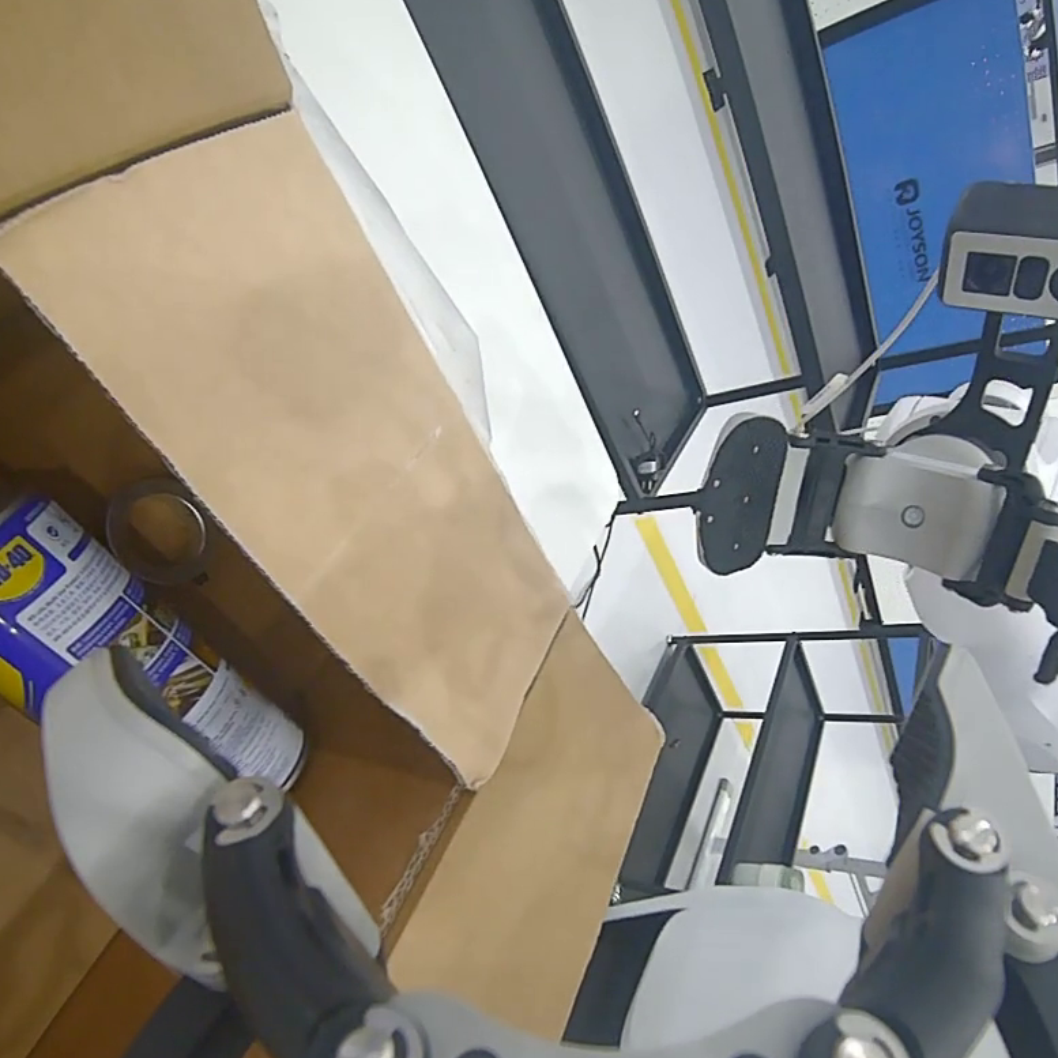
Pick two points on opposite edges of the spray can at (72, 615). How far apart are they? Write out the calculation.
True span: about 6.2 cm
Edge pixels: (7, 701), (115, 560)
Span in pixels = sqrt((115 - 7)^2 + (701 - 560)^2) = 178 px
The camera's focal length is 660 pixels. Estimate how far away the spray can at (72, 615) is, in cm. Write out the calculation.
Depth = focal length * true span / span in pixels = 660 * 6.2 / 178 = 23.0 cm
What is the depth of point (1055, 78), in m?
1.966
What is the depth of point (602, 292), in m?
1.049
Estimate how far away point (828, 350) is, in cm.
85.8
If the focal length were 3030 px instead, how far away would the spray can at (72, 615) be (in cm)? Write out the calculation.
Depth = focal length * true span / span in pixels = 3030 * 6.2 / 178 = 105.5 cm
